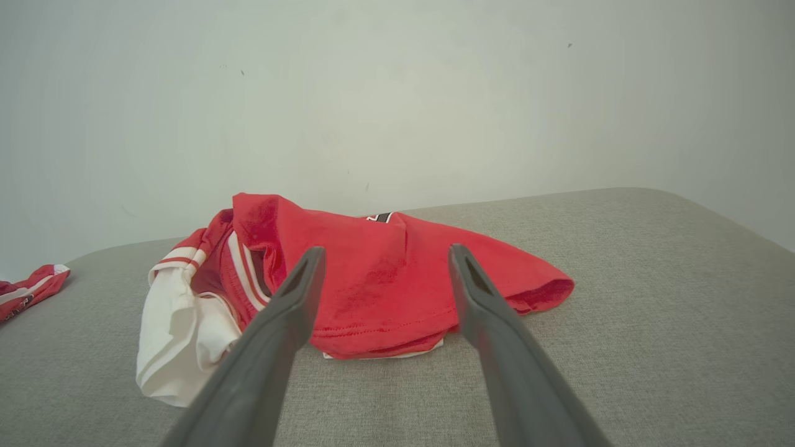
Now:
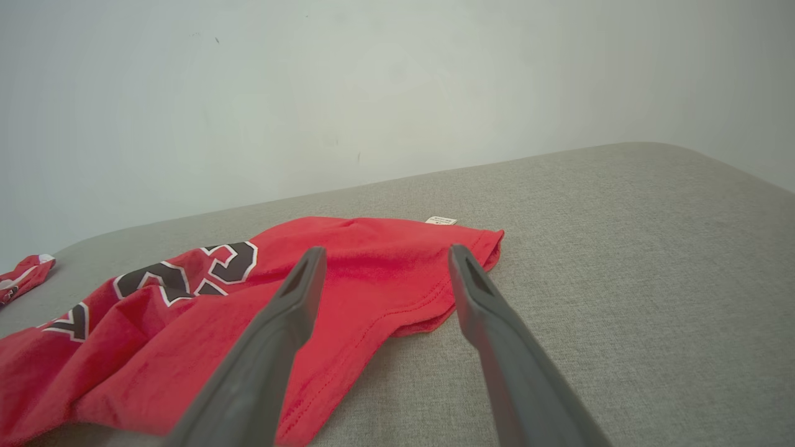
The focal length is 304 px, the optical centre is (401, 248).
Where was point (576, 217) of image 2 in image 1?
[573, 260]
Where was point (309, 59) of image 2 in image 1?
[328, 95]
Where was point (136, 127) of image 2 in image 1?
[159, 147]
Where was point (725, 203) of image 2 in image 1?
[712, 254]
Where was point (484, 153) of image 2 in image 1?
[488, 189]
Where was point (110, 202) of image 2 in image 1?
[125, 216]
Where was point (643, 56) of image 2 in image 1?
[640, 107]
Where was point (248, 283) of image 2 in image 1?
hidden
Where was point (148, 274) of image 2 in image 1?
moved
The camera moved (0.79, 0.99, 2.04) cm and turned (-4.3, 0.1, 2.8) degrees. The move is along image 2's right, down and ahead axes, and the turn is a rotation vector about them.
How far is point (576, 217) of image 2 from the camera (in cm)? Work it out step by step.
In image 1: (573, 260)
Lens distortion: small
Without the rotation = (573, 260) rotated by (4.3, -0.1, -2.8) degrees = (572, 229)
Shift in y = 229 - 217 = 12 px
Pixels from centre = 229 - 248 = -19 px
Depth = (focal length · move down - pixels from centre · move ahead) / shift = (304 · 0.99 - (-19) · 2.04) / 12 = (300.96 - (-38.76)) / 12 = 339.72 / 12 = 28.3 cm
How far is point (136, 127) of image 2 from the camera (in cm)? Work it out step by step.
In image 1: (159, 147)
Lens distortion: too large to triangulate
Estimated depth ≈ 59.0 cm
